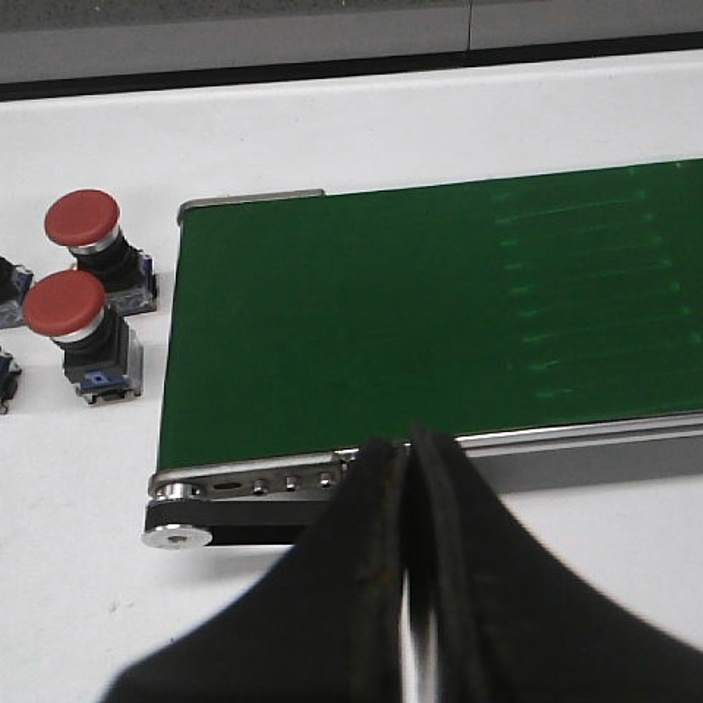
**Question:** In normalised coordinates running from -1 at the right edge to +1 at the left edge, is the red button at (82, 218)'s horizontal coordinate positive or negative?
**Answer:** positive

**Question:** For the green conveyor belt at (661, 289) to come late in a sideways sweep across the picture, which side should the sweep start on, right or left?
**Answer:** left

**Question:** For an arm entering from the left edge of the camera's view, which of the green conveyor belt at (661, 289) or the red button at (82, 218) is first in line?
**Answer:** the red button

